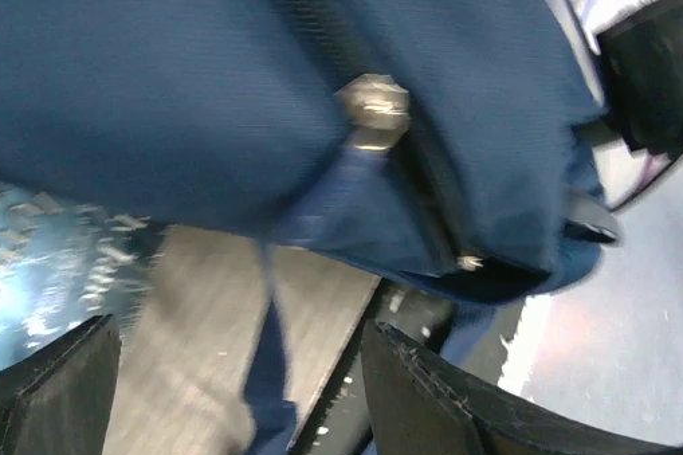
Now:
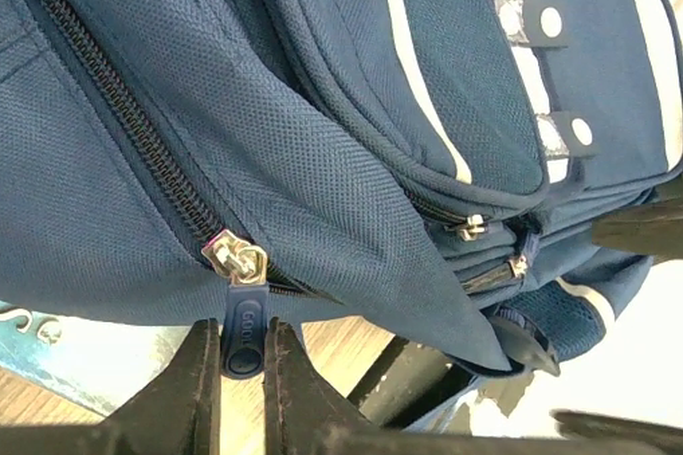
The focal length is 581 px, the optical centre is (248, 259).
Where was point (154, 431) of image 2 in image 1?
on the gripper
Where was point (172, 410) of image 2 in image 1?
on the gripper
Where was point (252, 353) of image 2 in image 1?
moved
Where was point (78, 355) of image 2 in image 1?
out of view
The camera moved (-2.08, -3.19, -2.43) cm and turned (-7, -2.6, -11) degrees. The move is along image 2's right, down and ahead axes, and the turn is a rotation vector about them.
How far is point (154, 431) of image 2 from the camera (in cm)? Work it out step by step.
In image 1: it moves with the camera, so can't triangulate
Estimated depth ≈ 7.5 cm
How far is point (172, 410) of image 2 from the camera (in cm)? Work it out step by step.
In image 1: it moves with the camera, so can't triangulate
Estimated depth ≈ 8.5 cm
